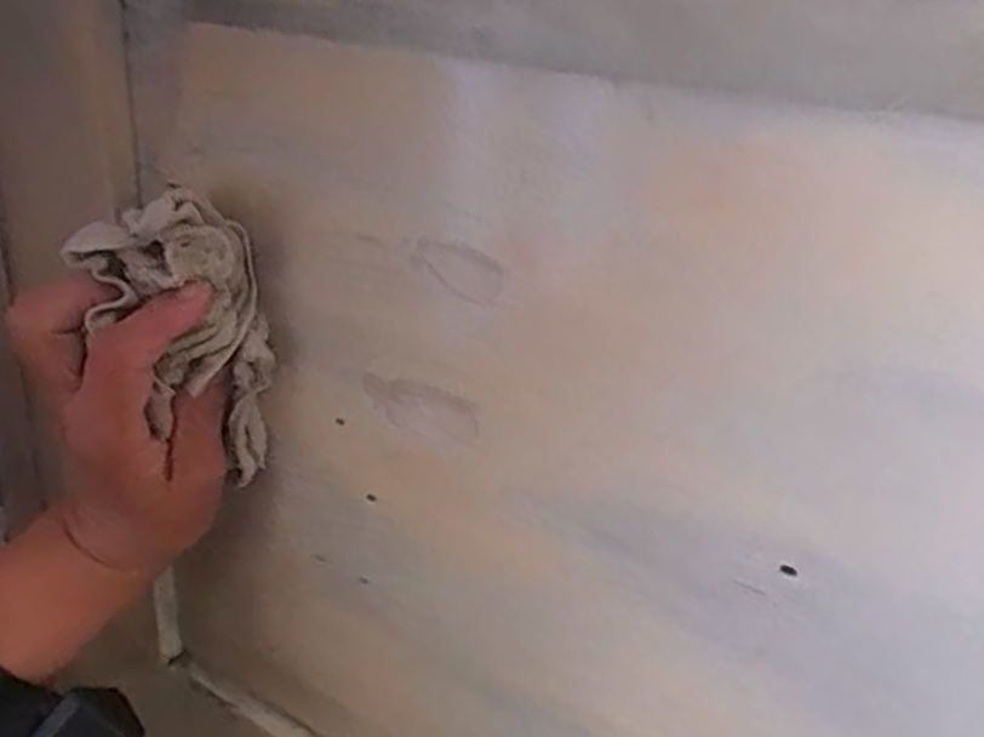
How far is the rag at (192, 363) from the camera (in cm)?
31.7
